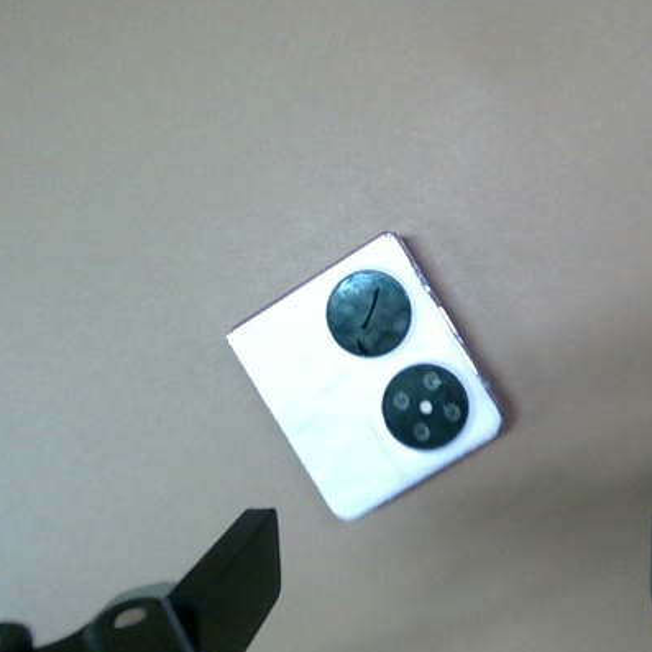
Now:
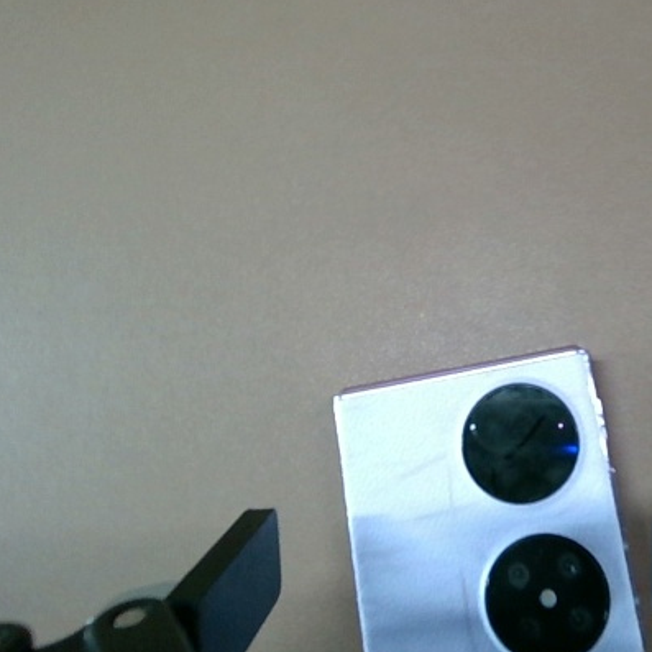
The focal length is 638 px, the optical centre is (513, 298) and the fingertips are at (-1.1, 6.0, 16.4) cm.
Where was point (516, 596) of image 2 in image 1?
[405, 415]
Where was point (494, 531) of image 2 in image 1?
[374, 380]
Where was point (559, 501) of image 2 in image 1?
[409, 342]
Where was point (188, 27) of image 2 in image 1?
out of view
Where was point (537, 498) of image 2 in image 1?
[394, 346]
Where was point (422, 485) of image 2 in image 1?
[314, 369]
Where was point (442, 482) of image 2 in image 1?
[326, 362]
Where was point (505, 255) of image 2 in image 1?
[314, 184]
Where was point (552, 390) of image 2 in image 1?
[377, 269]
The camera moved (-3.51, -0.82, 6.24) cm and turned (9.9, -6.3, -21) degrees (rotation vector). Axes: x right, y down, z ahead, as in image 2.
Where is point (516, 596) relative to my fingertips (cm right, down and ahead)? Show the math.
Match in image 1: (405, 415)
Lens distortion: small
Corrected for the turn = (405, 415) rotated by (-9.9, 6.3, 21) degrees = (416, 493)
Parallax in y = 493 - 596 = -103 px
Pixels from centre = 493 - 298 = 195 px
Depth = (focal length · move down - pixels from centre · move ahead) / parallax = (638 · (-0.82) - 195 · 6.24) / (-103) = (-523.16 - 1216.8) / (-103) = -1739.96 / (-103) = 16.9 cm
Right of the camera = (x - centre x) · depth / focal length = (516 - 513) · 16.9 / 638 = 0.1 cm
Down from the camera = (y - centre y) · depth / focal length = (596 - 298) · 16.9 / 638 = 7.9 cm
From the fingertips = (right, down, depth) - fingertips = (0.1, 7.9, 16.9) - (-1.1, 6.0, 16.4) = (1.2, 1.9, 0.5) cm
Would closing now pinch that exact spot? no
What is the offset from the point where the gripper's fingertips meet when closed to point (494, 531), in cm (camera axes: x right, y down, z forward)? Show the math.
Match in image 1: (374, 380)
Lens distortion: small
Corrected for the turn = (374, 380) rotated by (-9.9, 6.3, 21) degrees = (401, 446)
Parallax in x = 401 - 494 = -93 px
Pixels from centre = 401 - 513 = -112 px
Depth = (focal length · move right - pixels from centre · move ahead) / parallax = (638 · (-3.51) - (-112) · 6.24) / (-93) = (-2239.38 - (-698.88)) / (-93) = -1540.5 / (-93) = 16.6 cm
Right of the camera = (x - centre x) · depth / focal length = (494 - 513) · 16.6 / 638 = -0.5 cm
Down from the camera = (y - centre y) · depth / focal length = (531 - 298) · 16.6 / 638 = 6.1 cm
From the fingertips = (right, down, depth) - fingertips = (-0.5, 6.1, 16.6) - (-1.1, 6.0, 16.4) = (0.6, 0.1, 0.2) cm
Would closing now pinch that exact spot? yes
